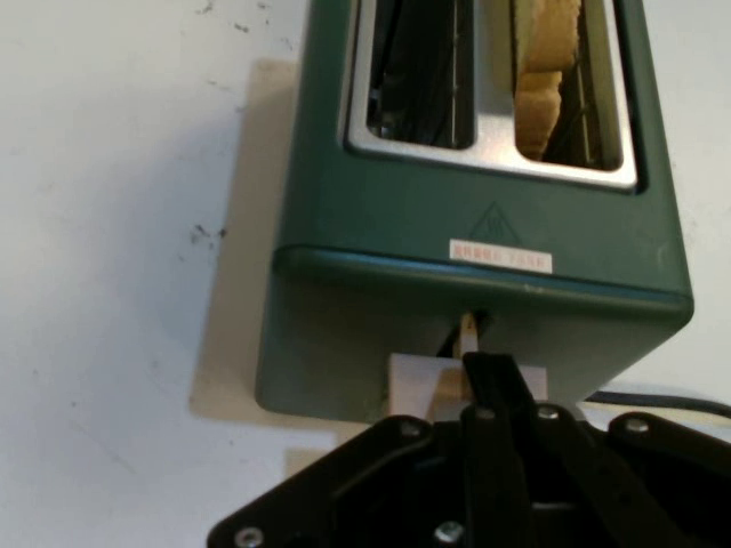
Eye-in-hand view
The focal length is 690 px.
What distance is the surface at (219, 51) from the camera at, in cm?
Around 42.5 cm
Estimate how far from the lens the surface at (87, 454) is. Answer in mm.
Around 304 mm
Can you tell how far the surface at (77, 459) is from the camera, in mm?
Around 302 mm
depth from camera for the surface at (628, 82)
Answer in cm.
Around 24.1 cm
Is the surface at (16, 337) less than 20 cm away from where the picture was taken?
No
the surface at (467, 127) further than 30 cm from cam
No
